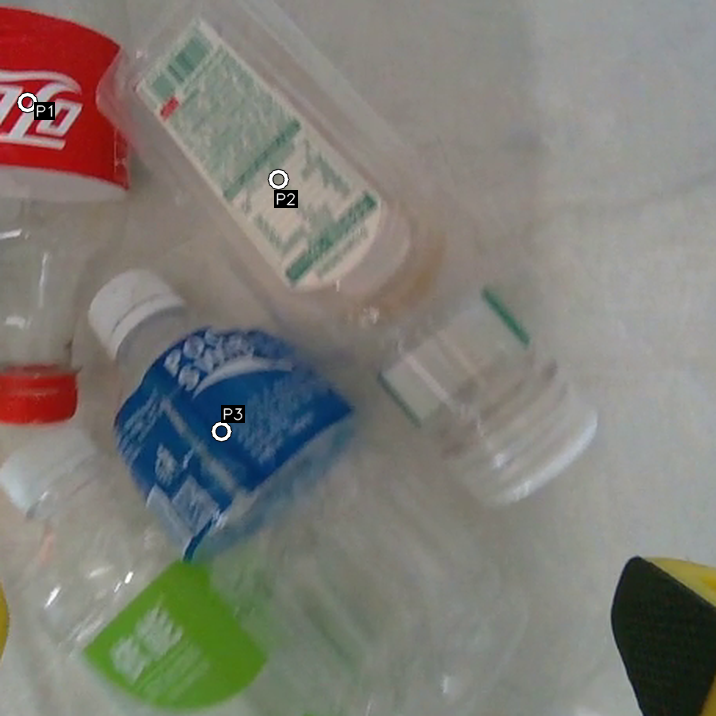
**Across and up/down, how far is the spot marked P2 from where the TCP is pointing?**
0in left; 2in up

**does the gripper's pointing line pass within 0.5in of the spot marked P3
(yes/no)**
no

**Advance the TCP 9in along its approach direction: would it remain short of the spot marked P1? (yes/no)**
no

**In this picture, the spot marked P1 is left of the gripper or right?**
left

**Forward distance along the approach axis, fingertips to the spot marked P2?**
about 4in

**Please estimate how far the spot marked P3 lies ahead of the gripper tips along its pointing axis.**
about 3in

